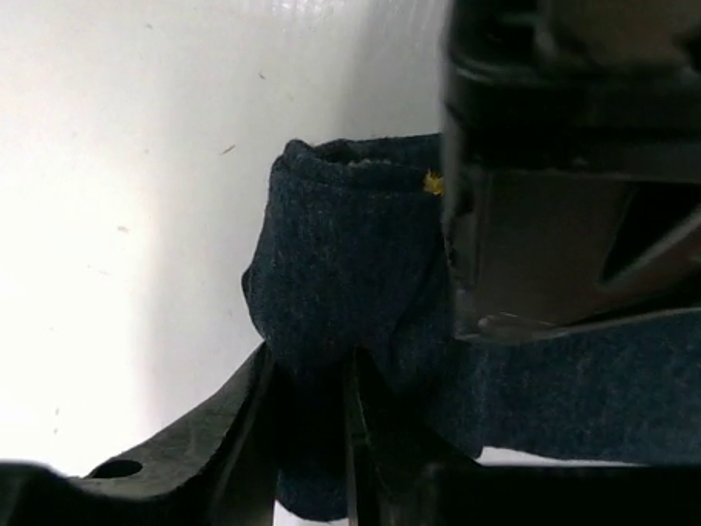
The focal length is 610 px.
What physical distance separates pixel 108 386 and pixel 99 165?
6.9 cm

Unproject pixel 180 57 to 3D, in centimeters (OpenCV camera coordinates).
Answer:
(-4.2, -5.0, 14.9)

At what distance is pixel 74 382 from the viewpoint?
7.30 inches

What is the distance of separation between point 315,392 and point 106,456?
10.4 centimetres

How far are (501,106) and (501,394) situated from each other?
115mm

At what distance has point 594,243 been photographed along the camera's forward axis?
79mm

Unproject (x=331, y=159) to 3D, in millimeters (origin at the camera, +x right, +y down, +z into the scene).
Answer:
(-4, -21, 126)

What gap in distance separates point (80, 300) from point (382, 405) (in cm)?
11.3

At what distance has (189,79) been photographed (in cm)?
15.0

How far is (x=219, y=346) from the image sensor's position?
6.80 inches

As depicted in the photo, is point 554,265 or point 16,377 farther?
point 16,377

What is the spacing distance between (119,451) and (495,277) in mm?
153

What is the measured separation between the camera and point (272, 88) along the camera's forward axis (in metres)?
0.148

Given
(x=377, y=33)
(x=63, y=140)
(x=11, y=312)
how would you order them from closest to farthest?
(x=377, y=33), (x=63, y=140), (x=11, y=312)

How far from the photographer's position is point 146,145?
6.20 inches

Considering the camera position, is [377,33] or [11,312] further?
[11,312]

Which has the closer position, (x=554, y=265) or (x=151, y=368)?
(x=554, y=265)

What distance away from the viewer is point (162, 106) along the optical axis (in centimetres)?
15.4

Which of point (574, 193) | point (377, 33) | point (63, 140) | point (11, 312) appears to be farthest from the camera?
point (11, 312)

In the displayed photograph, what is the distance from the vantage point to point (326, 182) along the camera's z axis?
11.7cm

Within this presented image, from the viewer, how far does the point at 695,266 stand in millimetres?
84

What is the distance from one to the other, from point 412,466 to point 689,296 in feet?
0.160

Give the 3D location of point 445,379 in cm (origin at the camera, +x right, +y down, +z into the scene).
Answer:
(2.2, 2.7, 14.0)
